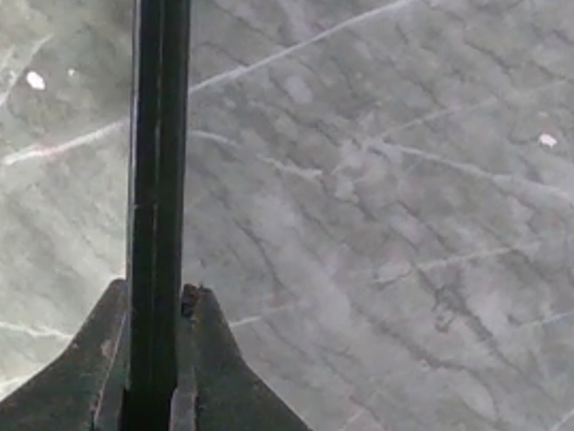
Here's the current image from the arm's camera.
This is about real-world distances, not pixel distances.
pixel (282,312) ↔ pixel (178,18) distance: 208 millimetres.
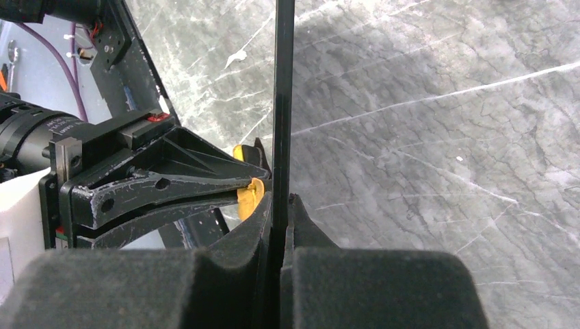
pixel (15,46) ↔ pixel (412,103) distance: 869 millimetres.
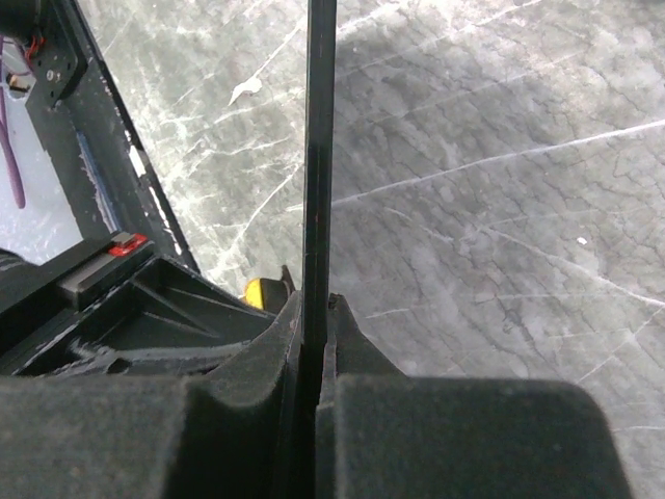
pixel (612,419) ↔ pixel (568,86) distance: 166 millimetres.
